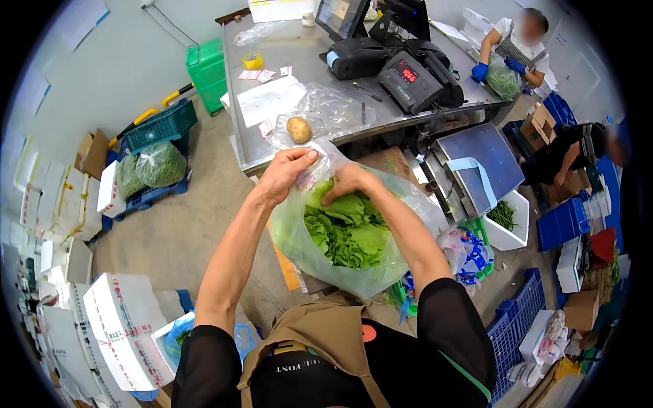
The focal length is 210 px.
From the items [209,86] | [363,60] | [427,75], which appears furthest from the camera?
[209,86]

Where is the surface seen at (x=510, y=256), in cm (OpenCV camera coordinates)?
(178.8, 46.9, 127.1)

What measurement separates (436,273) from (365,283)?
23.9 cm

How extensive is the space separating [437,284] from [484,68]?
1338 mm

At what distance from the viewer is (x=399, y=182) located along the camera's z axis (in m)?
0.614

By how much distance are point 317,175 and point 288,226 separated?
15.6cm

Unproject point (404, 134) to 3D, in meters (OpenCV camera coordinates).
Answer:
(0.459, -0.384, 1.002)

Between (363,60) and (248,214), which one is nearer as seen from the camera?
(248,214)

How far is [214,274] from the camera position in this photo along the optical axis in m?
0.302

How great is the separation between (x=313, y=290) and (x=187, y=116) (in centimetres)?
167.5

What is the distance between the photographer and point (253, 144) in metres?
0.693

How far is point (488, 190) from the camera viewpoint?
0.824 meters

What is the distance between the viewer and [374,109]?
0.717 m

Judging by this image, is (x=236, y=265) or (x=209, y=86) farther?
(x=209, y=86)

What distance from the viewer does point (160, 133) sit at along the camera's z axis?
3.980ft

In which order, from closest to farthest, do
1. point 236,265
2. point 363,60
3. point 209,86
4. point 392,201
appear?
point 236,265, point 392,201, point 363,60, point 209,86

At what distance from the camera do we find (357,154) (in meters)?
1.233

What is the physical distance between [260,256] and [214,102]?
4.939 feet

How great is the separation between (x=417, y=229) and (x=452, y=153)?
821 mm

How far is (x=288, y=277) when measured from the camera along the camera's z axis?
1.332m

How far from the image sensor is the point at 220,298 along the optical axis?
0.296 metres

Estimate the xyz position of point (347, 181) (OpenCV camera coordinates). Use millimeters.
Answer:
(62, -52, 430)

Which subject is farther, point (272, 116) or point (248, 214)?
point (272, 116)
